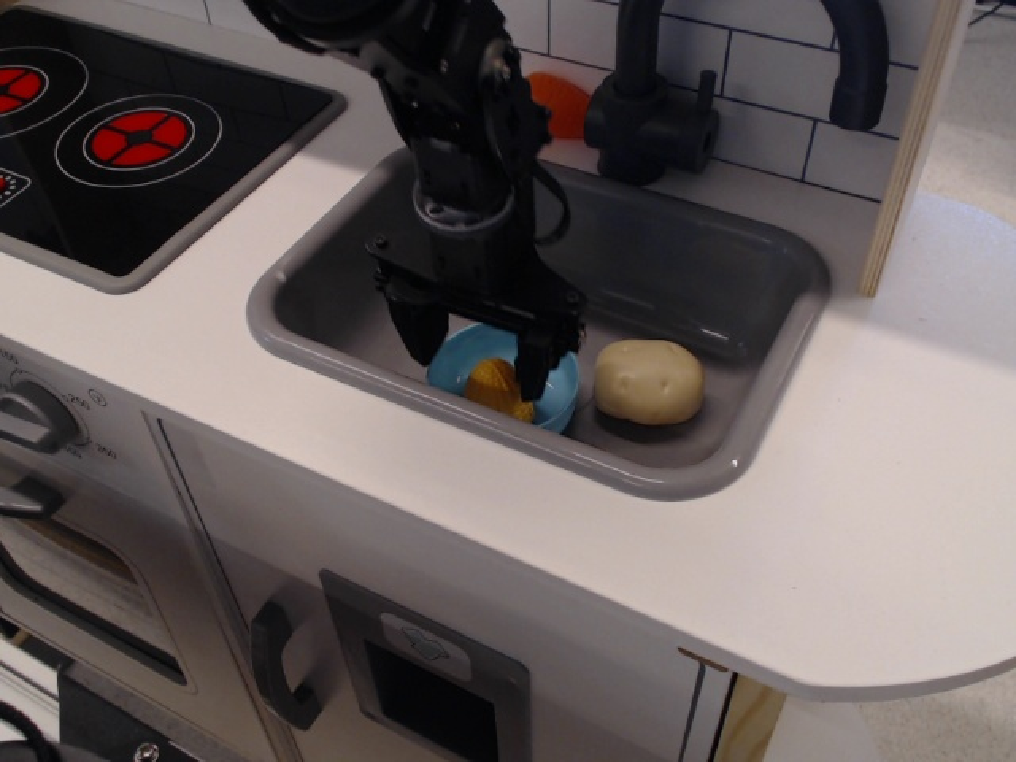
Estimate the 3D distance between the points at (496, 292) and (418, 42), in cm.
13.7
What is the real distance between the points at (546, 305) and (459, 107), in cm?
11.0
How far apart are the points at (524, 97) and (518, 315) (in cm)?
10.8
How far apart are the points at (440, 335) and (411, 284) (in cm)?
4.7
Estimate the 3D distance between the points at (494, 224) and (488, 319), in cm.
6.8
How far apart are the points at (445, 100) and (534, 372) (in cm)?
15.1
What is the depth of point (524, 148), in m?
0.365
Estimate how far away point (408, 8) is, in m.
0.259
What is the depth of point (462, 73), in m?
0.311
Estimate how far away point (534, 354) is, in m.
0.423
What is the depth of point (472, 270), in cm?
40.1
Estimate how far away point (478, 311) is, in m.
0.433
